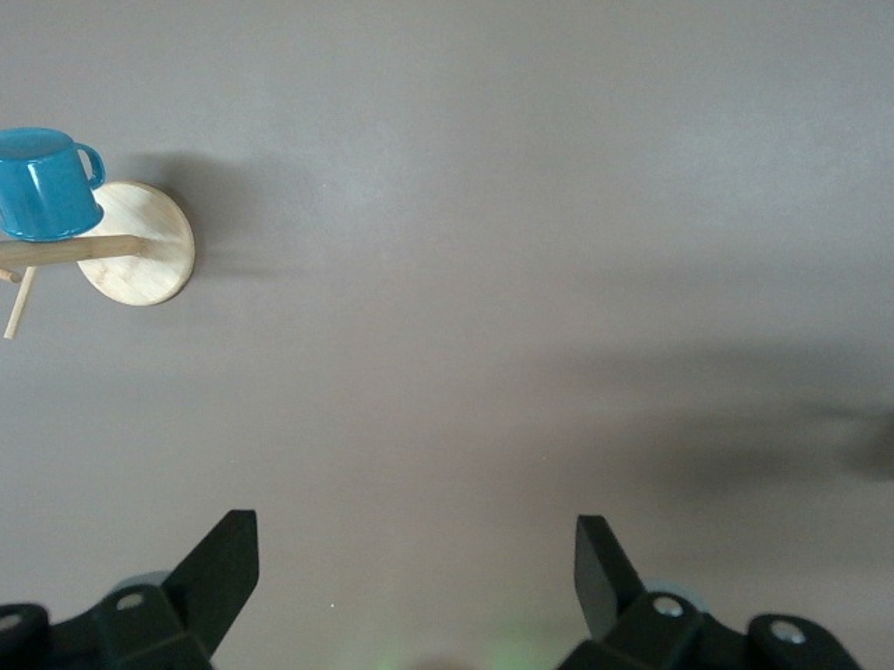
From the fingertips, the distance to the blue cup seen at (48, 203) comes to 17.6 inches.
